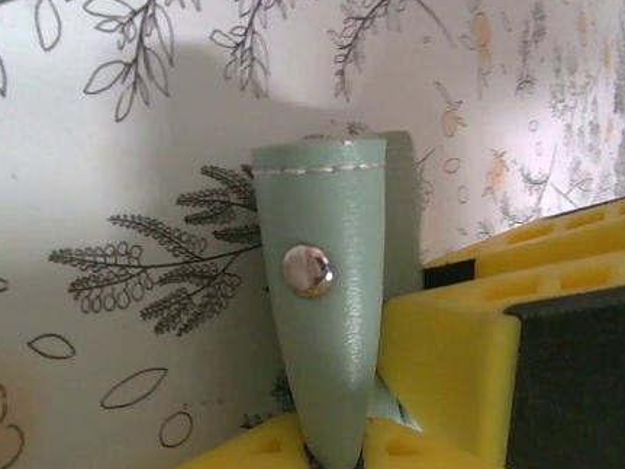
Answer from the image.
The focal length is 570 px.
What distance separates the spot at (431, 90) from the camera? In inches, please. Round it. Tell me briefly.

The spot at (431, 90) is at a depth of 6 inches.

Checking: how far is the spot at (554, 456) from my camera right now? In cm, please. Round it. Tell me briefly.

From where the picture was taken, the spot at (554, 456) is about 8 centimeters away.

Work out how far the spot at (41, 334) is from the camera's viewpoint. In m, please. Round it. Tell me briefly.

The estimated depth of the spot at (41, 334) from the camera is 0.07 meters.

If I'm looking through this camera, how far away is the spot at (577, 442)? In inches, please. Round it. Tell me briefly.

Along the camera's viewing axis, the spot at (577, 442) is 3 inches out.

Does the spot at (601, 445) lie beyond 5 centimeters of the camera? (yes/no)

Yes

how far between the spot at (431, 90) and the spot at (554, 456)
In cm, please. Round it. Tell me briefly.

The straight-line distance between the spot at (431, 90) and the spot at (554, 456) is 11 centimeters.

